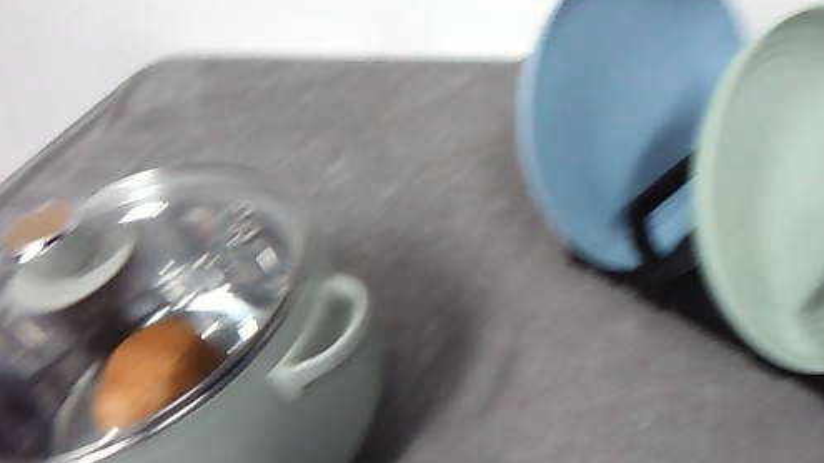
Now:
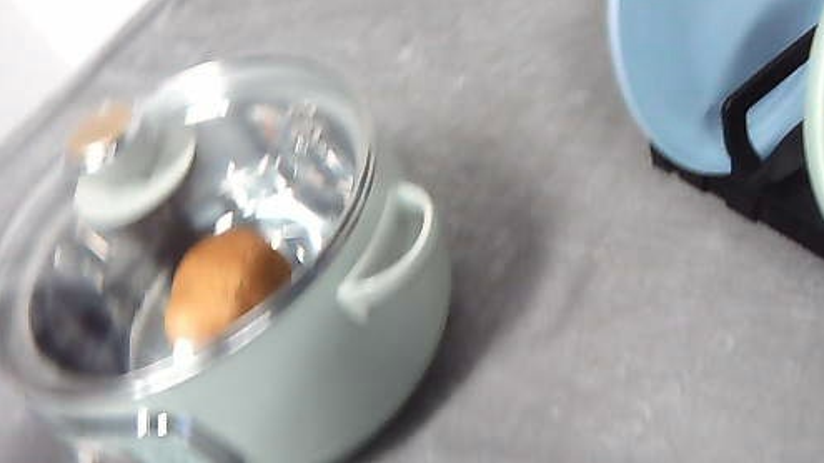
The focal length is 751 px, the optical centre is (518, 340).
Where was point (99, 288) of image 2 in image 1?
[27, 375]
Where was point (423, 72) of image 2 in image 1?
[355, 181]
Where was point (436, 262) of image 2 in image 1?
[369, 347]
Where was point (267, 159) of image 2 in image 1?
[201, 257]
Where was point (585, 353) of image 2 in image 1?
[512, 433]
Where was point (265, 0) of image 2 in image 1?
[201, 116]
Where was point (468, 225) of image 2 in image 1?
[399, 318]
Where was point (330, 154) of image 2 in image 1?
[266, 250]
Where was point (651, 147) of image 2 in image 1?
[568, 245]
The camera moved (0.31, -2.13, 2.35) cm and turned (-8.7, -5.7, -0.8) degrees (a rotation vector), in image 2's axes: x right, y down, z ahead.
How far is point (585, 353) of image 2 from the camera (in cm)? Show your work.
Match in image 1: (512, 433)
Lens distortion: small
Corrected for the turn = (512, 433) rotated by (8.7, 5.7, 0.8) degrees = (586, 319)
Disparity in y = 319 − 353 = -34 px
Pixels from centre = 319 − 340 = -21 px
Depth = (focal length × move down − pixels from centre × move ahead) / disparity = (751 × (-2.13) − (-21) × 2.35) / (-34) = (-1599.63 − (-49.35)) / (-34) = -1550.28 / (-34) = 45.6 cm
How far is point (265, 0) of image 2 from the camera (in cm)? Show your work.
Match in image 1: (201, 116)
Lens distortion: small
Corrected for the turn = (201, 116) rotated by (8.7, 5.7, 0.8) degrees = (274, -8)
Disparity in x = 274 − 265 = 9 px, too small to triangulate
Estimated depth ≈ 83.7 cm
